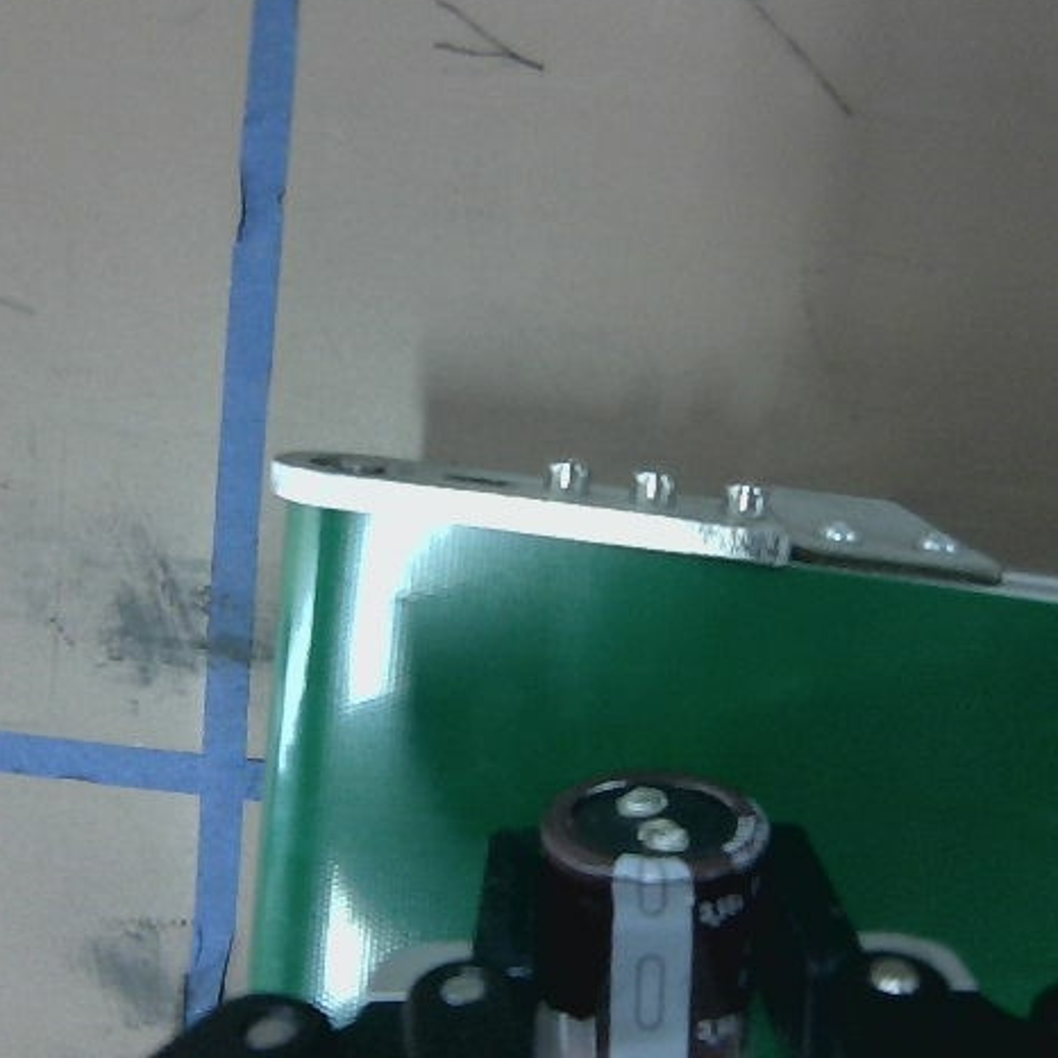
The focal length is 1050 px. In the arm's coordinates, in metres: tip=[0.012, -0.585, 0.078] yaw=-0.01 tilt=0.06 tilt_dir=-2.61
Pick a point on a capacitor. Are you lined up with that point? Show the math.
Capacitor: pixel (650, 854)
Spot straight below the gripper: (643, 893)
Offset right in the picture: about 0.001 m
Offset up in the picture: about 0.019 m
Picture right, in the arm's axes = (cos(yaw), sin(yaw)) = (cos(-0.01), sin(-0.01)) = (1.000, -0.010)
Picture up, in the arm's axes = (-sin(yaw), cos(yaw)) = (0.010, 1.000)
Move = offset right * picture right + offset up * picture up = 0.001 * (1.000, -0.010) + 0.019 * (0.010, 1.000) = (0.001, 0.019) m
Goal = tip + move = (0.012, -0.585) + (0.001, 0.019) = (0.013, -0.566) m
Distance to move = sqrt(0.001^2 + 0.019^2) = 0.019 m
Lined up (within 0.02 m)? 0.019 < 0.02, so yes
